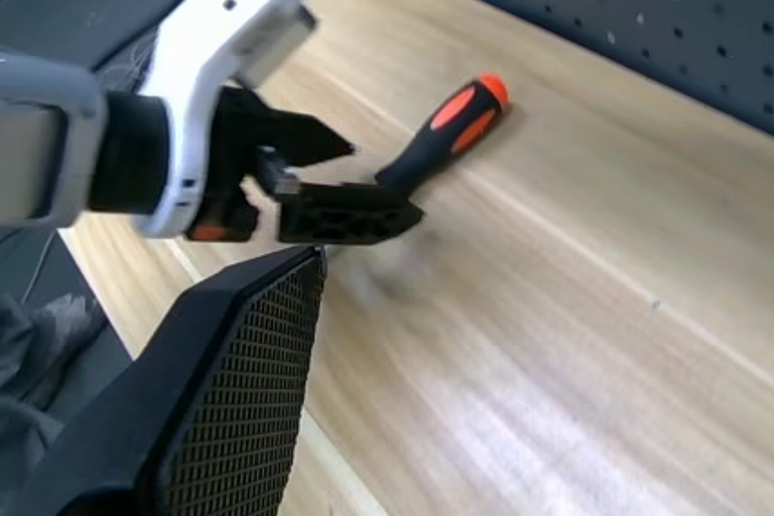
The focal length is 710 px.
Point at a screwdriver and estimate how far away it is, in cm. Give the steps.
Location: (471, 111)
Opposite edges: (428, 120), (461, 153)
Apparent size = √((461 − 428)² + (153 − 120)²) = 47 px
Actual size ≈ 2.5 cm
Depth = focal length × actual size / apparent size = 710 × 2.5 / 47 = 37.8 cm
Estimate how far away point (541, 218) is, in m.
0.347
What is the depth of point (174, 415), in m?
0.062
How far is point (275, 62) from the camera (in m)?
0.294
